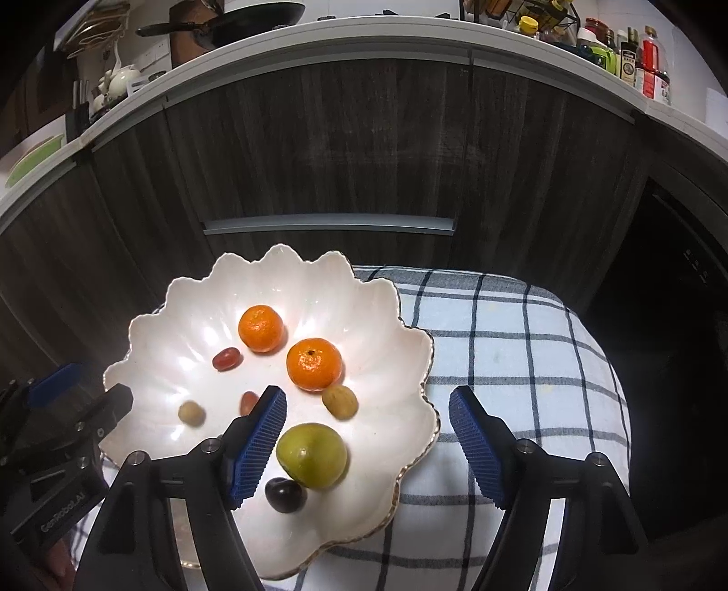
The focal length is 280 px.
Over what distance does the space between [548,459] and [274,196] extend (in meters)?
0.59

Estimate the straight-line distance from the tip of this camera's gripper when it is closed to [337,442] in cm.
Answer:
6.8

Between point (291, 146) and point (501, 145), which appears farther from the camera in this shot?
point (291, 146)

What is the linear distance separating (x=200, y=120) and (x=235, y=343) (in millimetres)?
473

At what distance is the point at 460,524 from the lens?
0.16m

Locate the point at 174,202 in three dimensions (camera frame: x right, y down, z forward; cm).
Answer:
(-47.5, -27.4, 53.4)

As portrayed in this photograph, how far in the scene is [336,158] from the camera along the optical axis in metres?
0.45

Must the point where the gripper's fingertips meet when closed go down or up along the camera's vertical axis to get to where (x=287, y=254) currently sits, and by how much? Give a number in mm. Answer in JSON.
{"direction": "up", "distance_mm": 95}

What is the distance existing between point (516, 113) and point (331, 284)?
42.3 cm

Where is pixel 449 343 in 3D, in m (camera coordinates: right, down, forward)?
(0.081, 0.030, 0.268)

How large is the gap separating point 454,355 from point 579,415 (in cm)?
14.4

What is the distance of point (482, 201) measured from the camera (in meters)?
0.47

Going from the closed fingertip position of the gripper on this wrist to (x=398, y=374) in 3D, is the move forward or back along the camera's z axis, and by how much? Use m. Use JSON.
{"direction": "forward", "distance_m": 0.081}

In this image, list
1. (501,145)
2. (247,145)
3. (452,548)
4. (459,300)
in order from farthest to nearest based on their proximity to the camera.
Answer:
(247,145) → (501,145) → (459,300) → (452,548)

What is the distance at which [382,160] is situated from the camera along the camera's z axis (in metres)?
0.45

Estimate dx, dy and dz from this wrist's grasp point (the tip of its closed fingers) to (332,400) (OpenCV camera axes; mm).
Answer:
(-29, 33, 85)

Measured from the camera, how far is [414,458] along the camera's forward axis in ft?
0.47

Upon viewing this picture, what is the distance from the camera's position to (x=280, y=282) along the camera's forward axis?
27.6 centimetres

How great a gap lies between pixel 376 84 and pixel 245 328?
0.41m

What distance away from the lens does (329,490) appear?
17.3 centimetres

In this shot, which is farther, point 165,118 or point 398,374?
point 165,118

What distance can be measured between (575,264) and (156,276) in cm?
122.8

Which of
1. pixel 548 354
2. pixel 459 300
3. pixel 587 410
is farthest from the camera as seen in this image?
pixel 459 300

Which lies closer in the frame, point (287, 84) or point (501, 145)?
point (287, 84)

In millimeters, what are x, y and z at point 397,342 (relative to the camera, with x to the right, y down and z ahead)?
(23, 22, 217)

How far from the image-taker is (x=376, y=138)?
41.7 cm

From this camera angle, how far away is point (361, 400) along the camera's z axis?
0.23m
